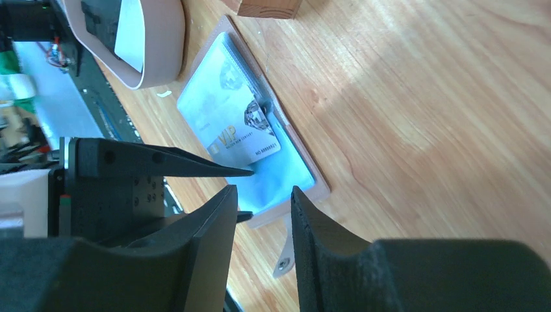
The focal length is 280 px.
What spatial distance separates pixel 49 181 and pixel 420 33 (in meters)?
0.207

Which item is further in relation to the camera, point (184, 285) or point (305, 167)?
point (305, 167)

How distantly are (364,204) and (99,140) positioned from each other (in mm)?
164

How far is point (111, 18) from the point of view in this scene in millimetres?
282

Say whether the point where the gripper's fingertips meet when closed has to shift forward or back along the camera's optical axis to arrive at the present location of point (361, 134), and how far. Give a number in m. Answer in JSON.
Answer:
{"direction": "forward", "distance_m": 0.023}

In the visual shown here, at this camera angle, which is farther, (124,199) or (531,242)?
(124,199)

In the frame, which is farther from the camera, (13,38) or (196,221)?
(13,38)

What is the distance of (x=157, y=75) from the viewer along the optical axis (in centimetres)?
25.2

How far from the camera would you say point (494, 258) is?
0.032 metres

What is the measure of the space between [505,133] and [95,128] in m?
0.586

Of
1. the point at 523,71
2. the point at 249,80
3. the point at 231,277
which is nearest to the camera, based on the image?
the point at 523,71

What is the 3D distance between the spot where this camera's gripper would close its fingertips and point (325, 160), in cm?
6.5

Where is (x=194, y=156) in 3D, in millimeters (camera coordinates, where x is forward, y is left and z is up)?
(239, 67, -2)

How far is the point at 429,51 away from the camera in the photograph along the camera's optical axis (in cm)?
13.5

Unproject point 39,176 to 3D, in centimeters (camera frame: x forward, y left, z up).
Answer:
(14.5, 12.2, -1.1)

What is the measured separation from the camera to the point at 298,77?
19.0cm

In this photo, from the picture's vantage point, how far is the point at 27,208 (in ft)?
0.441

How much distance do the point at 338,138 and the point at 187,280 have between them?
0.140 meters

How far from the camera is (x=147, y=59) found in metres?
0.233

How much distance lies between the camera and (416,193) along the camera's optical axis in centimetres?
16.0

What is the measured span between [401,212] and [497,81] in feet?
0.278

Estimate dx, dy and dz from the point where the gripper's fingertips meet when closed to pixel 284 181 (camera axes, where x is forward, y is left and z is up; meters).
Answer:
(0.066, -0.015, -0.001)

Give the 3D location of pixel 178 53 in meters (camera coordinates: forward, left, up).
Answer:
(0.254, 0.086, 0.092)

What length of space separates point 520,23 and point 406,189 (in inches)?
3.63

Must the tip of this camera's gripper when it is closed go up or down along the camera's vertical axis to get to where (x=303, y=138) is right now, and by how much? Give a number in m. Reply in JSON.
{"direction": "up", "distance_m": 0.031}

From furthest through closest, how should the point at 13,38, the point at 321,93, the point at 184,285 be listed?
1. the point at 13,38
2. the point at 321,93
3. the point at 184,285

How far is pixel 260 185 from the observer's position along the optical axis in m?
0.237
